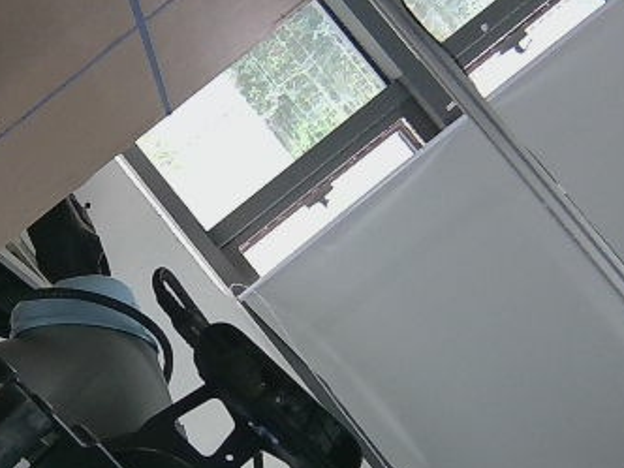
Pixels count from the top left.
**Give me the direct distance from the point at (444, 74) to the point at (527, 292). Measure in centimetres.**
140 centimeters.

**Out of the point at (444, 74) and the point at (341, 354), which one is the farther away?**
The point at (341, 354).

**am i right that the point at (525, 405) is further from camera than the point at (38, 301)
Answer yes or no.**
Yes.

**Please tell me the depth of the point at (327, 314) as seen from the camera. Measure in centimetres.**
267 centimeters.

